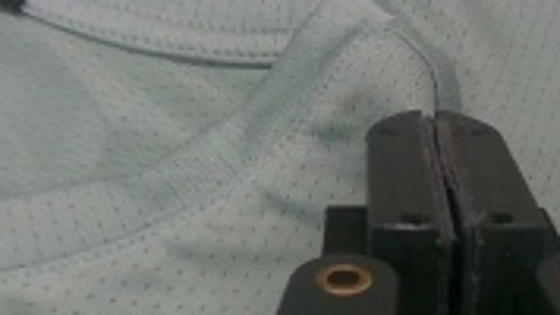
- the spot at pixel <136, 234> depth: 4in
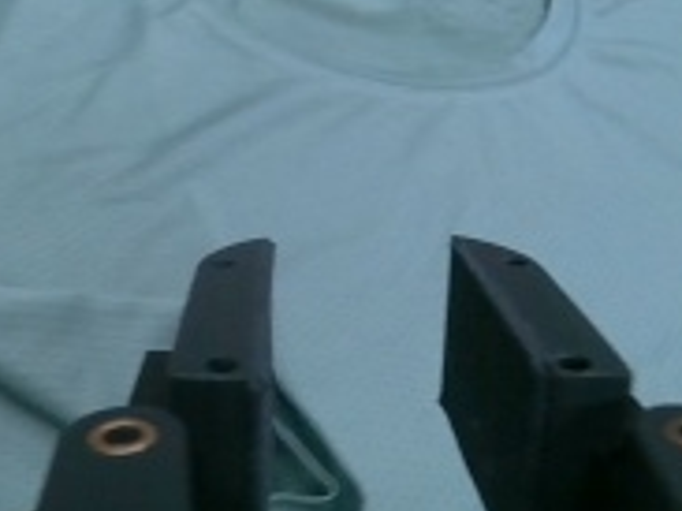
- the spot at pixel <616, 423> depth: 3in
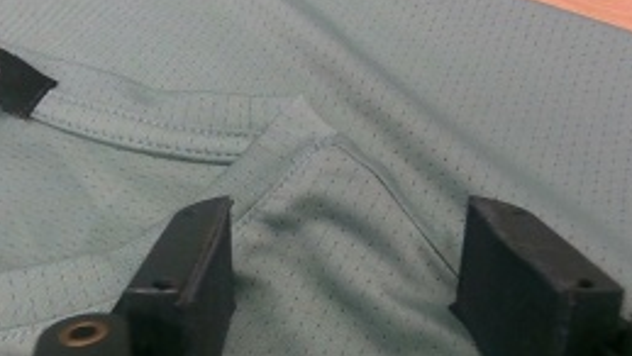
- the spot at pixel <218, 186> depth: 4in
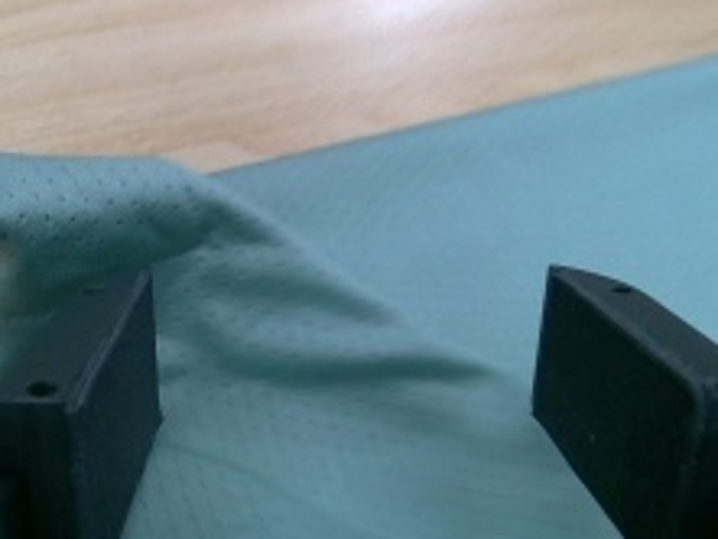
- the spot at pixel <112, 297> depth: 3in
